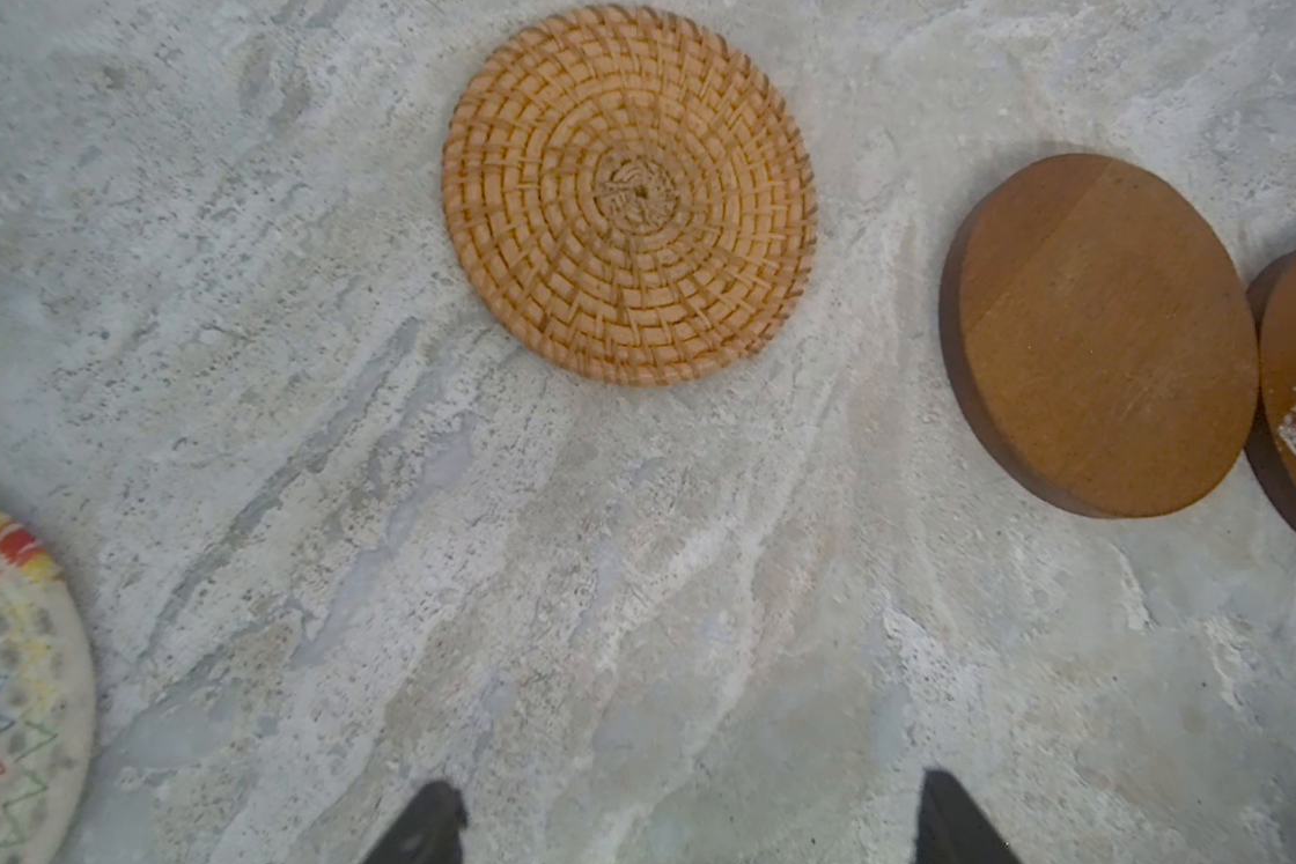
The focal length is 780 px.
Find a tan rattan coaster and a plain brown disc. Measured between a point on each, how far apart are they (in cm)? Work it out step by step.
Tan rattan coaster: at (628, 197), depth ≈ 21.9 cm
Plain brown disc: at (1099, 337), depth ≈ 24.0 cm
Difference in the image plane ≈ 14.8 cm
Depth difference = 24.0 − 21.9 = 2.1 cm
Distance = √(difference in the image plane² + depth difference²) = √(14.8² + 2.1²) = 14.9 cm
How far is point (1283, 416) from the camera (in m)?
0.250
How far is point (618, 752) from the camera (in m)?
0.194
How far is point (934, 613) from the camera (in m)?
0.221
